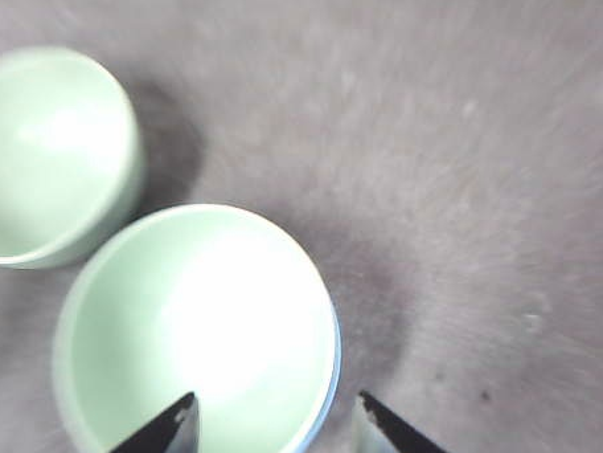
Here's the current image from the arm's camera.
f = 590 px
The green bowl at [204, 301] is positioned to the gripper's left.
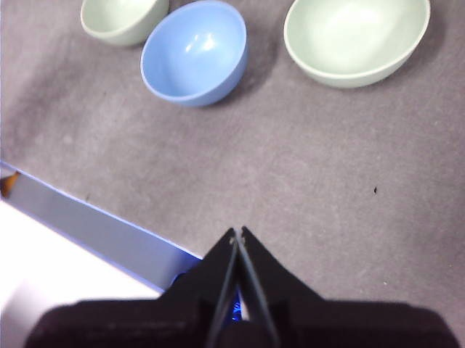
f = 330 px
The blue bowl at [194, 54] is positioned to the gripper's left.
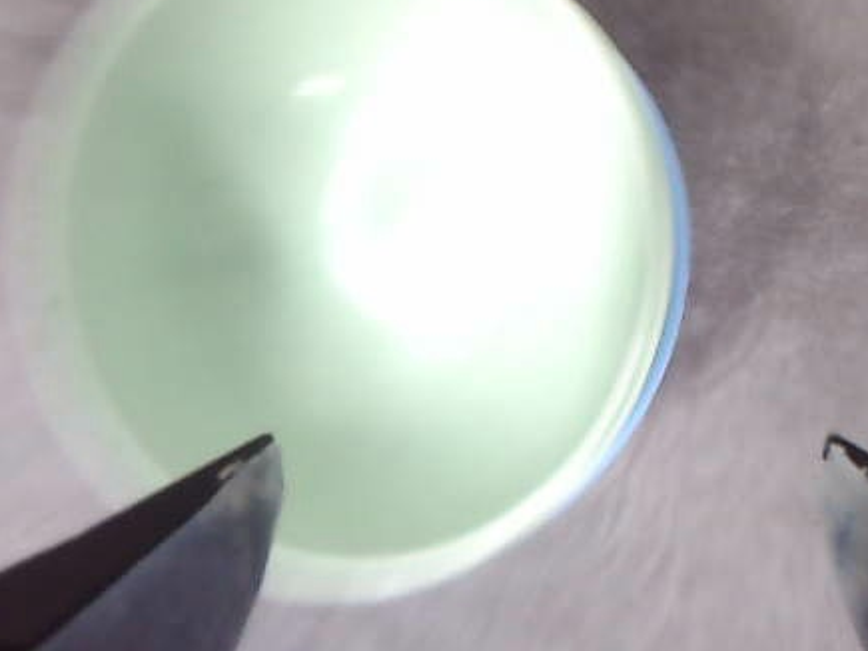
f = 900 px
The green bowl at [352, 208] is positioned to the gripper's left.
